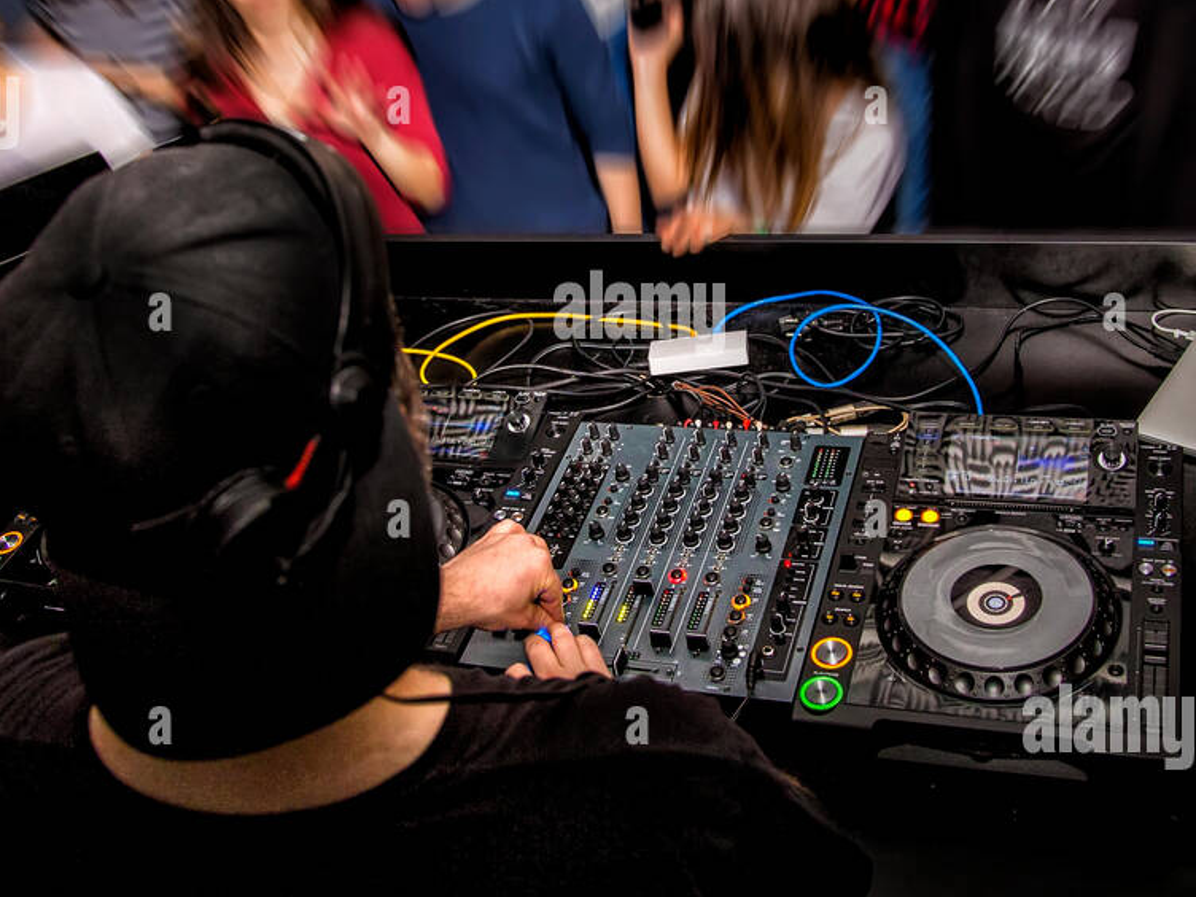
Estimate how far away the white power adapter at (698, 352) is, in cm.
192.0
